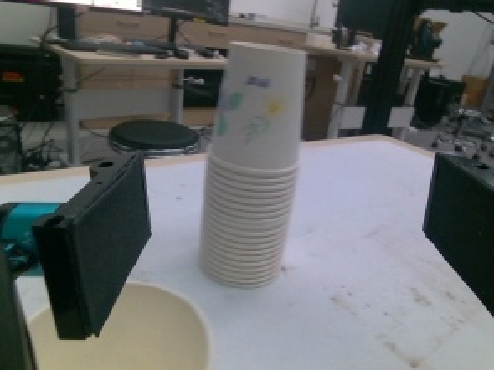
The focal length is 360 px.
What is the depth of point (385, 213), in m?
0.443
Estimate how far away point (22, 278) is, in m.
0.265
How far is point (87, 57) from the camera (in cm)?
129.7
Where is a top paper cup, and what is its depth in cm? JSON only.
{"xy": [260, 102], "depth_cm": 23.5}
